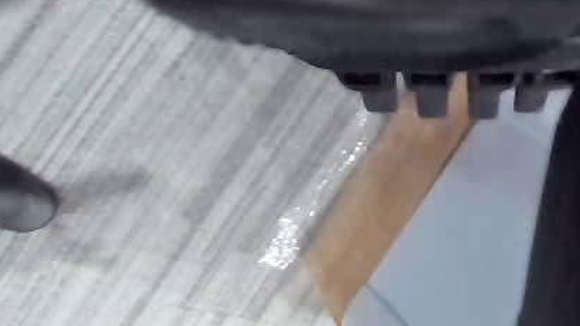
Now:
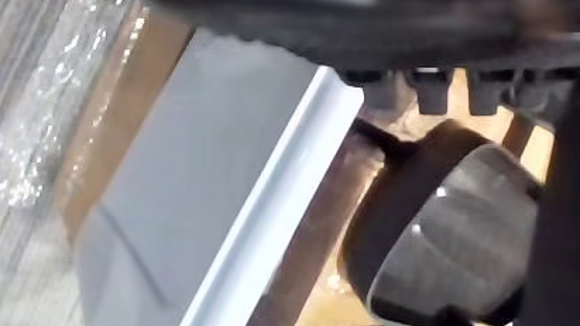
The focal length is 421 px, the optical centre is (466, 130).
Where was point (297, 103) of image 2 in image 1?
out of view
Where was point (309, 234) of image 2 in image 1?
out of view
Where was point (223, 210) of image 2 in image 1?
hidden
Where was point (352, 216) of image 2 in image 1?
out of view
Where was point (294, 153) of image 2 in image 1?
out of view
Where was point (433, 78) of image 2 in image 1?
on the gripper
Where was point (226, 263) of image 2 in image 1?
out of view
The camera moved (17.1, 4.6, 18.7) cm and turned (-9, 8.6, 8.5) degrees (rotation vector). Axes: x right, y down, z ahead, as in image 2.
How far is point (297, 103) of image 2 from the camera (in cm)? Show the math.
Same point in image 1: out of view, so can't triangulate
Estimated depth ≈ 26.3 cm
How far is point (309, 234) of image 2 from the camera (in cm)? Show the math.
Same point in image 1: out of view, so can't triangulate
Estimated depth ≈ 28.2 cm
